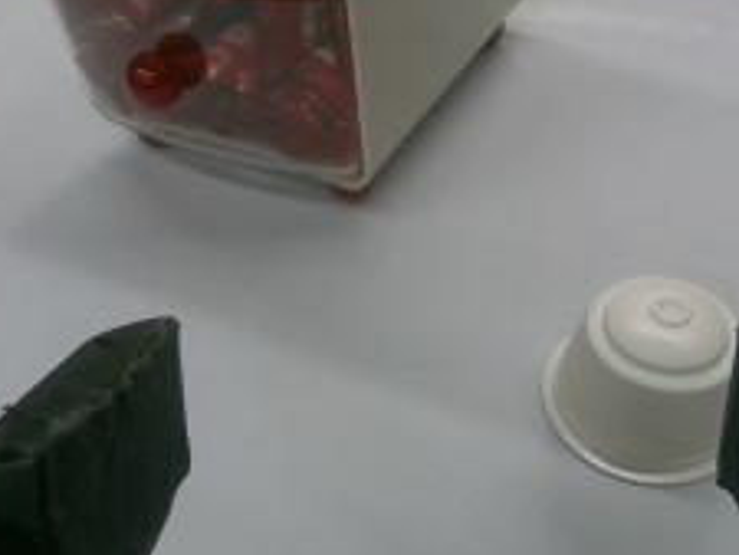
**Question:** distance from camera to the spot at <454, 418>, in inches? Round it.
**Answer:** 8

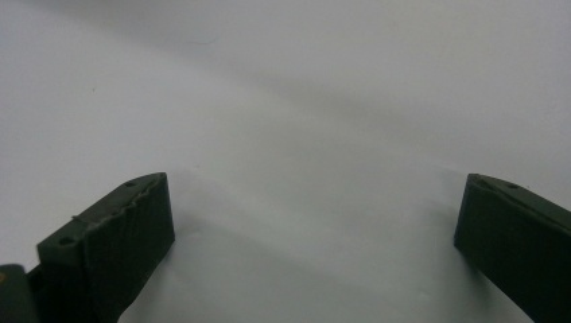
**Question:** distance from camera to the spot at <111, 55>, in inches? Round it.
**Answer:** 5

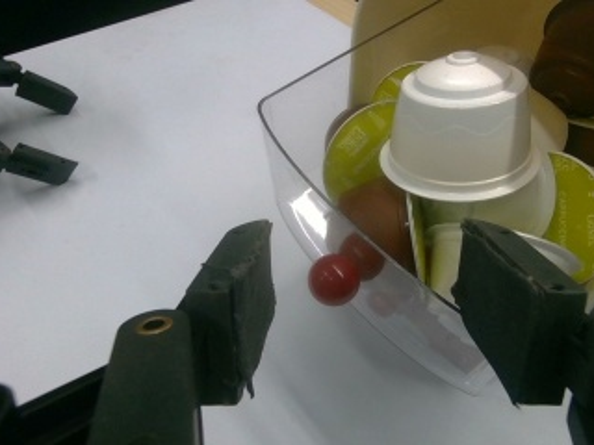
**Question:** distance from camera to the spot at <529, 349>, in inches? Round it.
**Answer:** 3

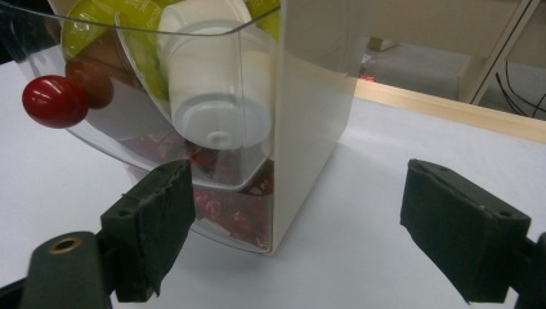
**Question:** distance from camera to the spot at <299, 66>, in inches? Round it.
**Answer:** 4

